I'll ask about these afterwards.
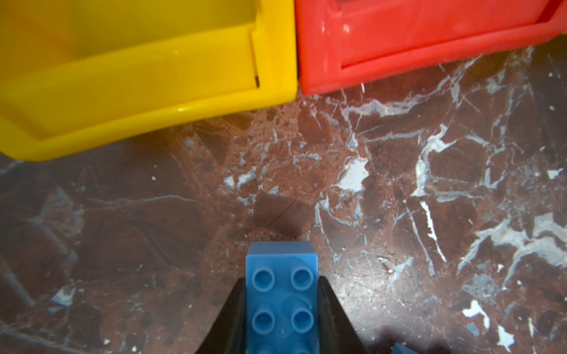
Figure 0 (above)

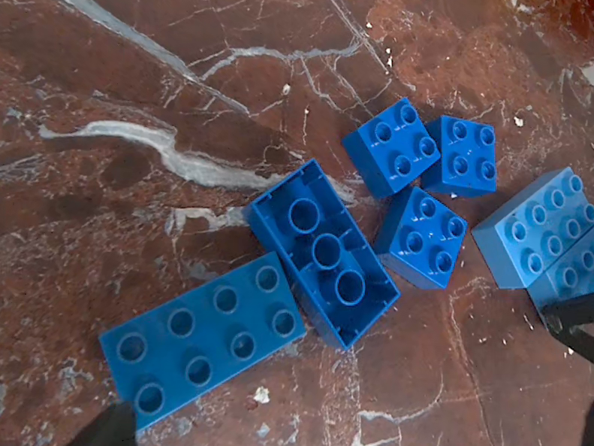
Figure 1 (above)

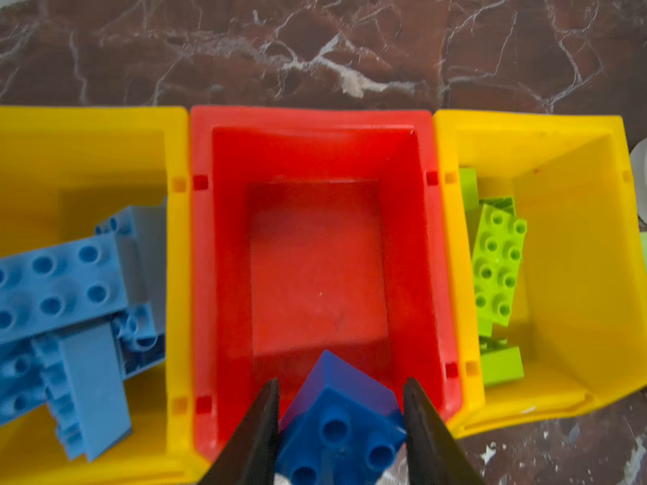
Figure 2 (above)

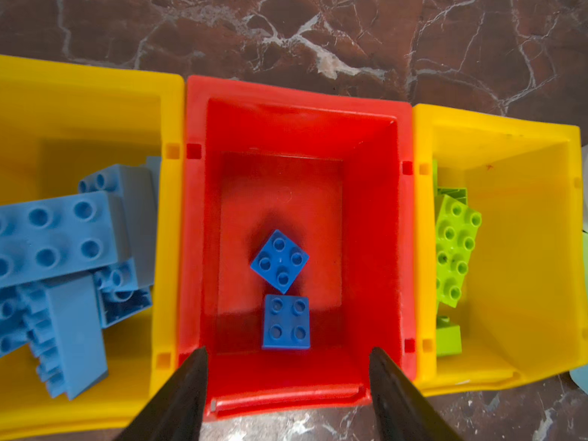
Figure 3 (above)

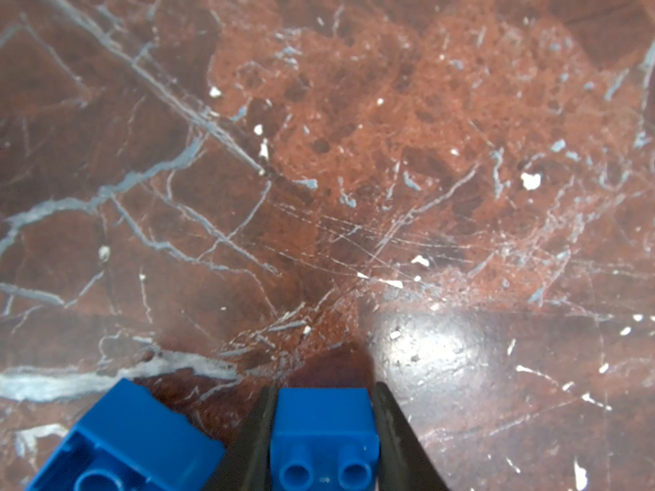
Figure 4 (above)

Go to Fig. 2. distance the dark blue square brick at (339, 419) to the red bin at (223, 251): 4 in
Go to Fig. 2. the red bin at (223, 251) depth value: 5 in
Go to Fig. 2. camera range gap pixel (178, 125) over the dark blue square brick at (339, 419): 2 in
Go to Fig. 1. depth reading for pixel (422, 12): 10 in
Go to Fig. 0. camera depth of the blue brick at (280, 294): 3 in
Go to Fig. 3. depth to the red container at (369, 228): 7 in
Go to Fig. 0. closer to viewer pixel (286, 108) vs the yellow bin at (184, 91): the yellow bin at (184, 91)
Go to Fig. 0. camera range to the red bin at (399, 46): 3 in
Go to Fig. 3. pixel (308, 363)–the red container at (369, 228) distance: 4 in
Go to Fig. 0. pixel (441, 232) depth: 5 in
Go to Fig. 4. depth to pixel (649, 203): 4 in
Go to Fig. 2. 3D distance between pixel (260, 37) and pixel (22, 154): 7 in
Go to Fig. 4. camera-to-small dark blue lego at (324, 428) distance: 3 in
